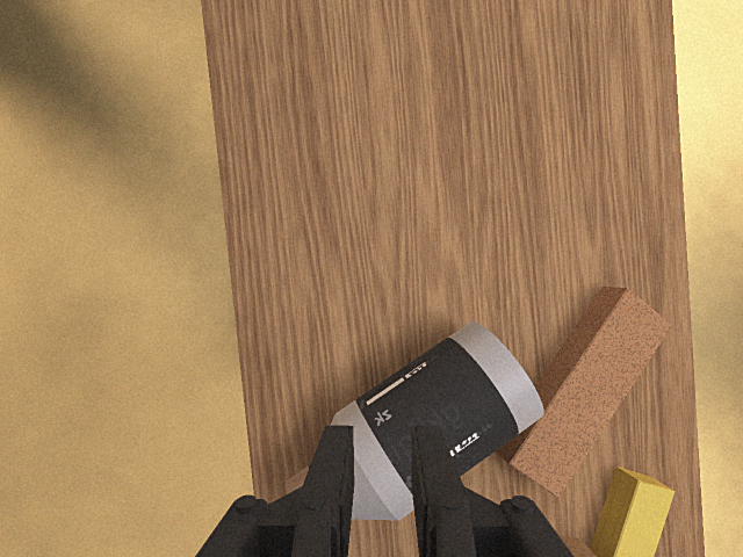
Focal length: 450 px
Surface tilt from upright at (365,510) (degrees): 52
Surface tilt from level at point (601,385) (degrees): 0
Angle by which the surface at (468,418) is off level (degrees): 7
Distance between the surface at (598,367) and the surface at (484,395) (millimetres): 88
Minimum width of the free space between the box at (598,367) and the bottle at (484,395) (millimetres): 12
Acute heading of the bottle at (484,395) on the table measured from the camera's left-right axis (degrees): 32
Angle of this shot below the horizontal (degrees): 80
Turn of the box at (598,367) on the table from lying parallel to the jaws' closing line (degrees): 53
